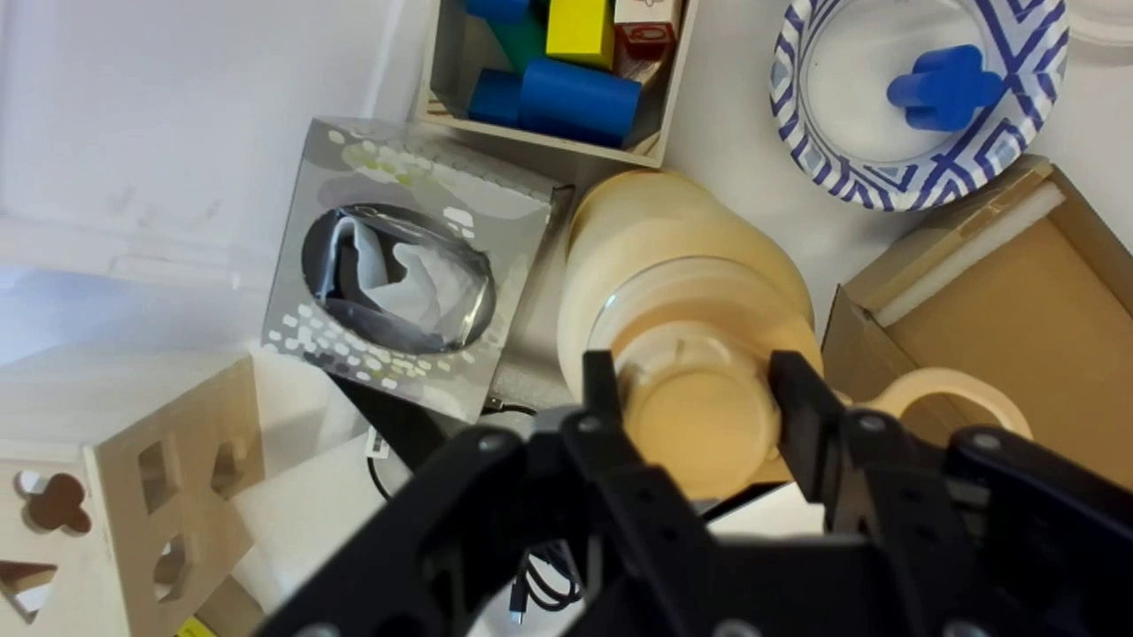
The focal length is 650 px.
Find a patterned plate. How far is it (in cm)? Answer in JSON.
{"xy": [792, 115], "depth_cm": 36.0}
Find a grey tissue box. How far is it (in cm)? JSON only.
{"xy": [518, 207], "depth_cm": 29.0}
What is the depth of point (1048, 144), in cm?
39.1
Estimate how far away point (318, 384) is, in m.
0.475
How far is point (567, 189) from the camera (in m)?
0.368
